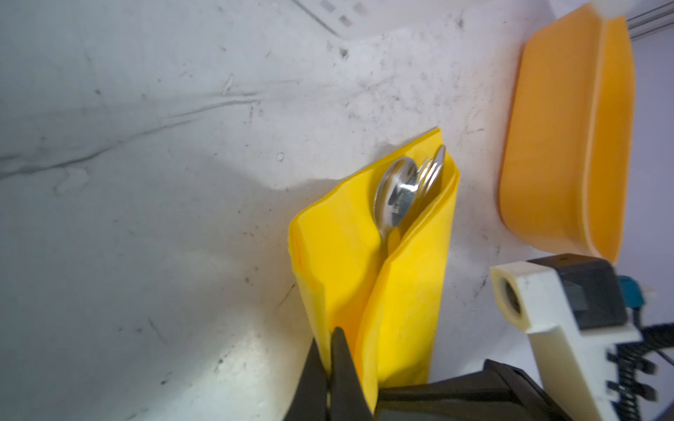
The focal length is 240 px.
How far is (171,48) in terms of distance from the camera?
0.097 m

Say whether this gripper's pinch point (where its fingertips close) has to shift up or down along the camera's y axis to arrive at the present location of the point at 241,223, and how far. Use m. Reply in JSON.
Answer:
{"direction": "up", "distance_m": 0.044}

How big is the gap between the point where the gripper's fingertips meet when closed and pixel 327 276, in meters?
0.040

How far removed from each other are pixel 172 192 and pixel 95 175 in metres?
0.024

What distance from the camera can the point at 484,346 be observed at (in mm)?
234

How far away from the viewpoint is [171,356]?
0.322 ft

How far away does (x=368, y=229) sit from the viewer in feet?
0.484

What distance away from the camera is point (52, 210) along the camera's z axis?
80 millimetres

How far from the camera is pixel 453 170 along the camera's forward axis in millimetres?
182

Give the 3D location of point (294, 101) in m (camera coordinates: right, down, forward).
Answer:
(-0.019, -0.052, 0.125)

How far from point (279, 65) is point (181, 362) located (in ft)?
0.444

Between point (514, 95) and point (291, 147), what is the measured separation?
27.5cm

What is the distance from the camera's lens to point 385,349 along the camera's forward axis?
0.149m

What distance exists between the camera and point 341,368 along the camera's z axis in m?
0.071

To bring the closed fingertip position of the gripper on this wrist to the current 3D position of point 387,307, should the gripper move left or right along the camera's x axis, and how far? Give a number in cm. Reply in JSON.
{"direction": "right", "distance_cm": 3.6}

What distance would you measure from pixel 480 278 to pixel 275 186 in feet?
0.709

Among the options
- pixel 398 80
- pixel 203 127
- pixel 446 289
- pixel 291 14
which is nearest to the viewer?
pixel 203 127

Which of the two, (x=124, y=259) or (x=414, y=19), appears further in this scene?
(x=414, y=19)

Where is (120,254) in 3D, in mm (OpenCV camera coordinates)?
(-79, 17, 89)

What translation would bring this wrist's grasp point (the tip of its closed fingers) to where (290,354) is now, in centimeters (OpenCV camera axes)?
(-2.0, 2.2, 3.2)

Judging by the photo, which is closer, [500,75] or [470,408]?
[470,408]

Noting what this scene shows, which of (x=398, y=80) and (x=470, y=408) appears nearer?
(x=470, y=408)

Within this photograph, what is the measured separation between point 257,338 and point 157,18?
0.136m

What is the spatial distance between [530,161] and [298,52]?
0.226 meters

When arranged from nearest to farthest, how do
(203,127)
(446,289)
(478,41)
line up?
(203,127) → (446,289) → (478,41)

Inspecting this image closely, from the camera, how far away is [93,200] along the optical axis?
0.085 metres

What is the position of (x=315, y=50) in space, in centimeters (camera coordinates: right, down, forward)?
(-0.8, -8.0, 13.0)
